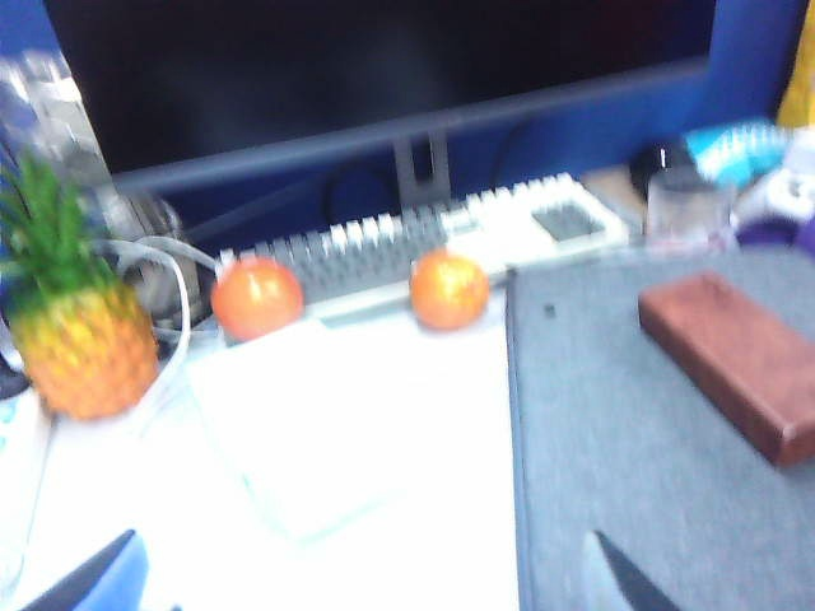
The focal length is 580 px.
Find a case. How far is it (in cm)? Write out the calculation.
Pixel: (731, 362)
Opposite edges: (706, 395), (782, 322)
Apparent size = √((782 − 706)² + (395 − 322)²) = 105 px
Real size ≈ 7.1 cm
Distance = focal length × real size ÷ apparent size = 580 × 7.1 ÷ 105 = 39.2 cm
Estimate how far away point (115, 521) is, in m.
0.404
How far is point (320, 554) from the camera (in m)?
0.361
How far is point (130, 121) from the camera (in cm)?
47.5
